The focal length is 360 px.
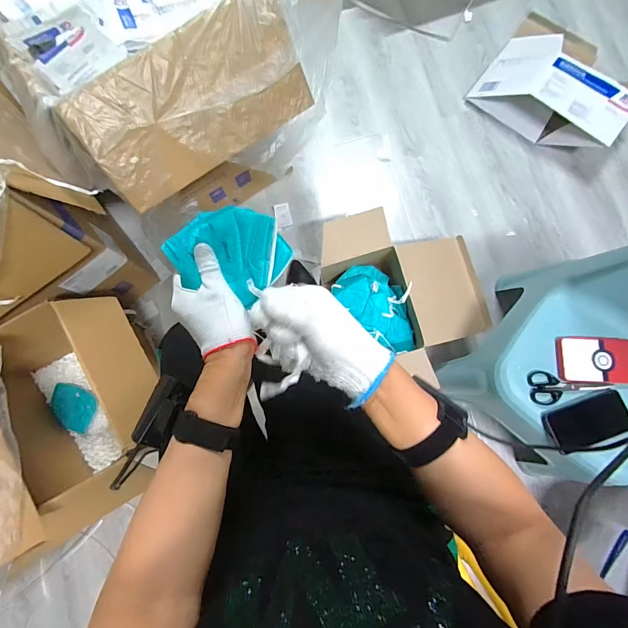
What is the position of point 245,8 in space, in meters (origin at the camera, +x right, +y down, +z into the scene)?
(-0.110, -0.484, 0.572)

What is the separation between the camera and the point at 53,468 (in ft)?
2.55

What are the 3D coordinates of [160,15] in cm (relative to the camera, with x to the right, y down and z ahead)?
(-27.4, -53.1, 63.8)

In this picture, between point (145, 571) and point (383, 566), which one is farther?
point (383, 566)

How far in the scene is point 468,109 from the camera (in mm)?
1186

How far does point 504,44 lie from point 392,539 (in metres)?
1.50

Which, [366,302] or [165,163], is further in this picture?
[366,302]

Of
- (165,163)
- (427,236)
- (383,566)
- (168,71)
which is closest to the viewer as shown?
(383,566)

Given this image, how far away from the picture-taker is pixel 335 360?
1.102ft

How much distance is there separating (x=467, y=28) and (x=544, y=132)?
463mm

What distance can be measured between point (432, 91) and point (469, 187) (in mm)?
368

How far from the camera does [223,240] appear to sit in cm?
37.3

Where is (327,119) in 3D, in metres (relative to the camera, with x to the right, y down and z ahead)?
(0.043, -0.617, 1.144)

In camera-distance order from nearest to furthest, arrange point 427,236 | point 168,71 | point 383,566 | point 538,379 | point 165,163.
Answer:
1. point 383,566
2. point 168,71
3. point 165,163
4. point 538,379
5. point 427,236

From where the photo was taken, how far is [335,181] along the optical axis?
116.5cm

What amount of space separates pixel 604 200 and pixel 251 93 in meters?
1.12

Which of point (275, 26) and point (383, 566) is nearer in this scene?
point (383, 566)

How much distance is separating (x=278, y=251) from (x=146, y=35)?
1.867ft

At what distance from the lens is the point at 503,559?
0.30m

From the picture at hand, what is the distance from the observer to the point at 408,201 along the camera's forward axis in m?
1.15

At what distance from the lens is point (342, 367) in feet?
1.11

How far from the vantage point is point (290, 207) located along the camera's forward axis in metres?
1.11

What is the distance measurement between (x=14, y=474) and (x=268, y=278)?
58.5 cm
